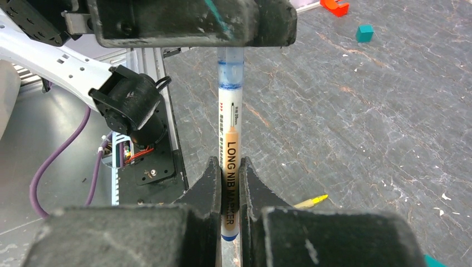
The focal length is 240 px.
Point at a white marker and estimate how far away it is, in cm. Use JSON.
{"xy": [230, 54], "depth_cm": 10.0}
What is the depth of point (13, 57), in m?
0.340
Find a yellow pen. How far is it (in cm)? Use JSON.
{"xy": [310, 202], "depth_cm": 34.8}
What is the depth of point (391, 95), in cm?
43.6
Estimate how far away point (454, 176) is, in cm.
34.5
